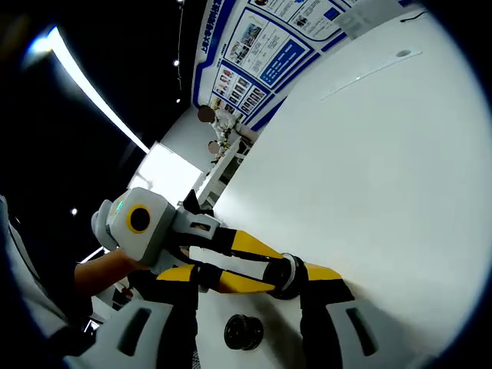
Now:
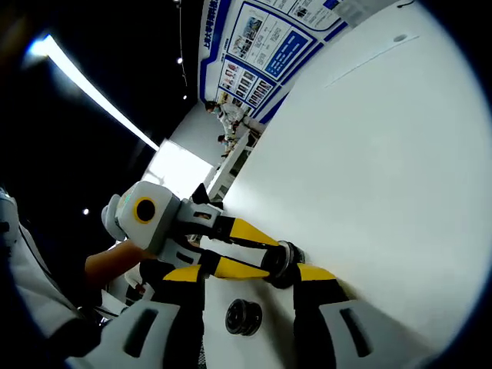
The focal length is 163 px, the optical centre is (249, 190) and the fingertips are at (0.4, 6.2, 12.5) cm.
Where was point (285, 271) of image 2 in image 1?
[291, 284]
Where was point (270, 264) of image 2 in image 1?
[275, 278]
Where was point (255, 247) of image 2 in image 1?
[258, 260]
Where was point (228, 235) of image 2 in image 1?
[229, 248]
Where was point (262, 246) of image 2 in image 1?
[265, 259]
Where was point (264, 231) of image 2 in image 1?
[266, 242]
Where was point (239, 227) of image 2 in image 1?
[241, 239]
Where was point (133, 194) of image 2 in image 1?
[126, 201]
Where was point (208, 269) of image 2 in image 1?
[208, 283]
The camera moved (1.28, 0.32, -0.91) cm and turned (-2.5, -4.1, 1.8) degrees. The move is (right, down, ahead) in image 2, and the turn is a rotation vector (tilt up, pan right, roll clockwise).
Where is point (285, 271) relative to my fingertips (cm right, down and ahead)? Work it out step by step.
Match in image 1: (291, 284)
Lens distortion: too large to triangulate
Depth ≈ 11.7 cm
Right of the camera ≈ 2.9 cm
Down from the camera ≈ 6.6 cm
Offset = (right, down, depth) - fingertips = (2.9, 6.6, 11.7) - (0.4, 6.2, 12.5) = (2.5, 0.4, -0.8) cm
Between the fingers? maybe
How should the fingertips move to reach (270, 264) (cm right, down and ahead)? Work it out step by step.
Match in image 1: (275, 278)
Lens distortion: too large to triangulate
Depth ≈ 13.3 cm
Right of the camera ≈ 1.9 cm
Down from the camera ≈ 6.6 cm
Offset = (right, down, depth) - fingertips = (1.9, 6.6, 13.3) - (0.4, 6.2, 12.5) = (1.5, 0.4, 0.8) cm
Between the fingers? maybe
